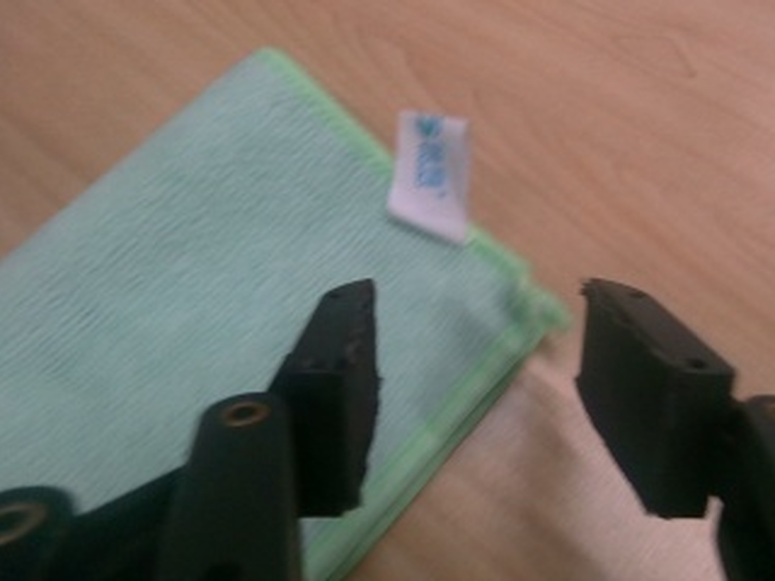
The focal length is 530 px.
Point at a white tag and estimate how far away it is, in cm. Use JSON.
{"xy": [427, 204], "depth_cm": 15.3}
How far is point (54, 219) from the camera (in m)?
0.159
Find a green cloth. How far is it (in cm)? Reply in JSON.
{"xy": [134, 320], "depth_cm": 14.5}
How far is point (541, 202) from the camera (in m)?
0.158
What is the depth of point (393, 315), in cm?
14.3
